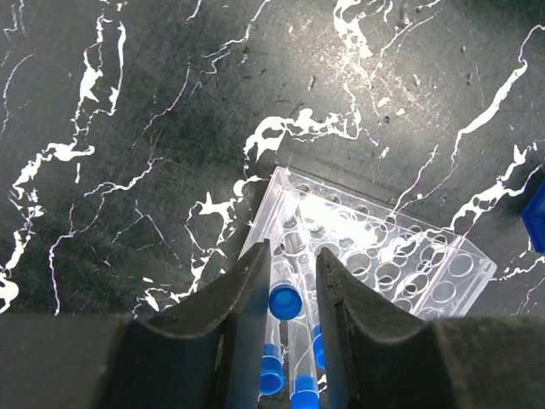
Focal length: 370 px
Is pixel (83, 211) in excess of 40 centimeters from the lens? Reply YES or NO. NO
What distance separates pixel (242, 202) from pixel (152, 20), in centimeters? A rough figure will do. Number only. 10
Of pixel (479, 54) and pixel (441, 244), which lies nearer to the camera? pixel (479, 54)
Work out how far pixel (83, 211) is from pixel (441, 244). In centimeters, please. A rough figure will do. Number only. 22
